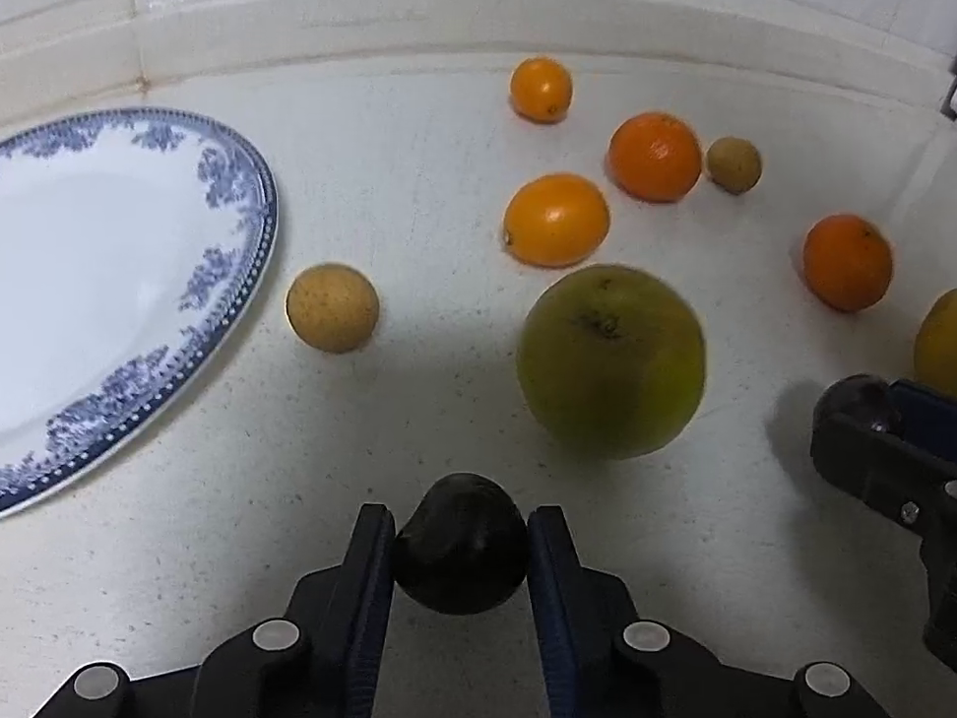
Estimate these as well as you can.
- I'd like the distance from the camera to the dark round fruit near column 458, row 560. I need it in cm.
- 10.9 cm.
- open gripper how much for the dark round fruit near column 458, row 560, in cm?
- 2.5 cm.
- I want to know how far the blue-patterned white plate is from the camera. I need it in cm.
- 18.4 cm.
